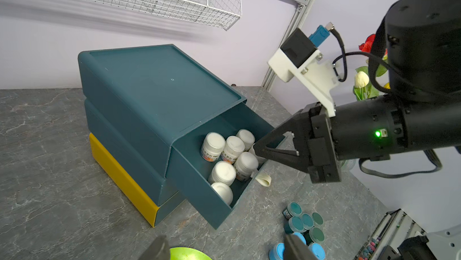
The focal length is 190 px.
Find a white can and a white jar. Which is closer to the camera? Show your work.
White can: at (213, 142), depth ≈ 30.5 cm
White jar: at (222, 174), depth ≈ 27.5 cm
Compare the depths: 27.5 < 30.5
Closer to the camera: white jar
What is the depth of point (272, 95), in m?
1.014
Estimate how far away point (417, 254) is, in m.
0.388
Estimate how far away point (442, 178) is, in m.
0.564
